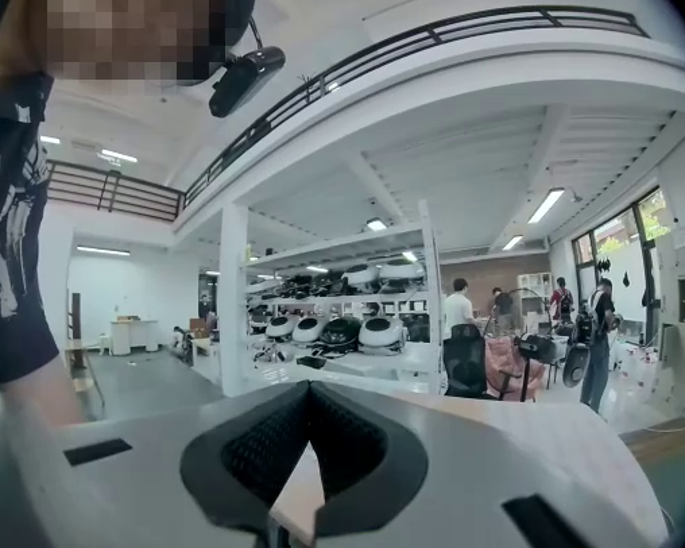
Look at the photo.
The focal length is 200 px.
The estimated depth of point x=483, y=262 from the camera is 5.34 metres.
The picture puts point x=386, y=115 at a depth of 1.28 metres.
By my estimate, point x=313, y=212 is 3.38 metres from the camera.
